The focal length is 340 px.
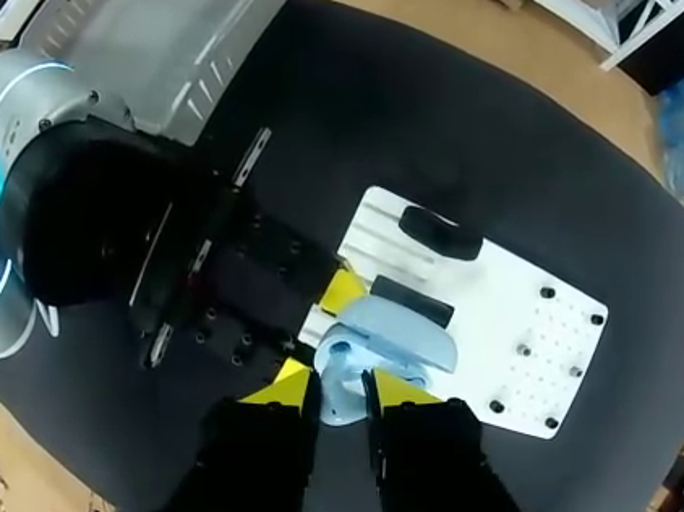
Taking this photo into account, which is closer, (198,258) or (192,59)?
(198,258)

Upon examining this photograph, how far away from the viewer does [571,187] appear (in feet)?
0.993

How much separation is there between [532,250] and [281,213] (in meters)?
0.241

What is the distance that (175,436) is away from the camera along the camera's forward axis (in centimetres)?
28.4

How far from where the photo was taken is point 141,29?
0.306 m

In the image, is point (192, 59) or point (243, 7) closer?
point (243, 7)

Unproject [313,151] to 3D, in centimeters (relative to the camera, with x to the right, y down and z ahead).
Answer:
(-2.6, -9.4, 30.0)

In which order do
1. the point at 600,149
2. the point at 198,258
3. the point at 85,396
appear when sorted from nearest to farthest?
the point at 198,258
the point at 85,396
the point at 600,149

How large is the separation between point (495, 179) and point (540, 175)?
5.6 cm

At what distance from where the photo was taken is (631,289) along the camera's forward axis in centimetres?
29.9

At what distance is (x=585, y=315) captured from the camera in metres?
0.290

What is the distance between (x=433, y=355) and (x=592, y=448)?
38.7cm

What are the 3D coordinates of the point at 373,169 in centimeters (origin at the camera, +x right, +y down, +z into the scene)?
(2.8, -7.8, 30.0)

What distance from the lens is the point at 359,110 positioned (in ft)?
0.991

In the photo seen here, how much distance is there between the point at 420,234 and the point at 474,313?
9.2cm

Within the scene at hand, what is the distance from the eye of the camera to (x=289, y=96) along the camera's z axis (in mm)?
302

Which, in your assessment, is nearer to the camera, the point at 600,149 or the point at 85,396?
the point at 85,396

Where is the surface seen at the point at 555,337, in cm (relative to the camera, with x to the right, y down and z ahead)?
(21.2, 8.4, 28.9)

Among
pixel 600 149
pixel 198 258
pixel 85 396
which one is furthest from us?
pixel 600 149

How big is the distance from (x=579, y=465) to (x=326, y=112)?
505 millimetres

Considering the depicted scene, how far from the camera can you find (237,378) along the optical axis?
0.288 m

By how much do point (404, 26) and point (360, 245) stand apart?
247 mm

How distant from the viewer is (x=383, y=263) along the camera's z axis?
0.289 m
